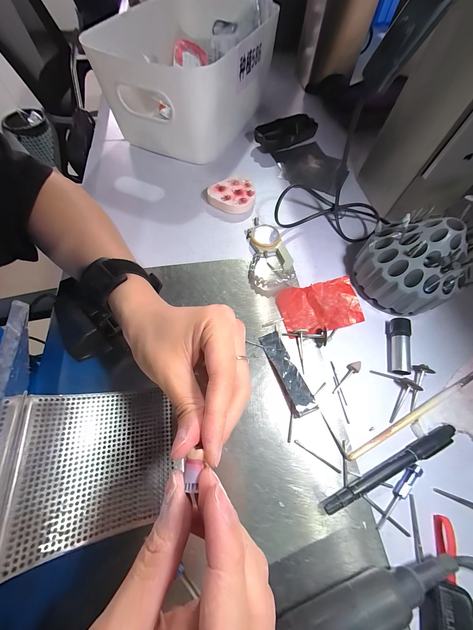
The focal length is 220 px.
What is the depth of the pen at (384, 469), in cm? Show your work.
Edges: (323, 508), (455, 429)
Real size across the line of sight ≈ 13.3 cm
Size in the image = sqrt((455 - 323)^2 + (508 - 429)^2) = 154 px
Distance = focal length * real size / size in the image = 220 * 13.3 / 154 = 19.0 cm
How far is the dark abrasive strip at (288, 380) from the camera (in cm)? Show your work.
Edges: (269, 333), (306, 414)
Real size across the line of sight ≈ 9.1 cm
Size in the image = sqrt((306 - 269)^2 + (414 - 333)^2) = 89 px
Distance = focal length * real size / size in the image = 220 * 9.1 / 89 = 22.5 cm
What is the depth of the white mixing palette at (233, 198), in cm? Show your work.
Edges: (206, 196), (255, 196)
Real size across the line of sight ≈ 7.3 cm
Size in the image = 255 - 206 = 49 px
Distance = focal length * real size / size in the image = 220 * 7.3 / 49 = 32.8 cm
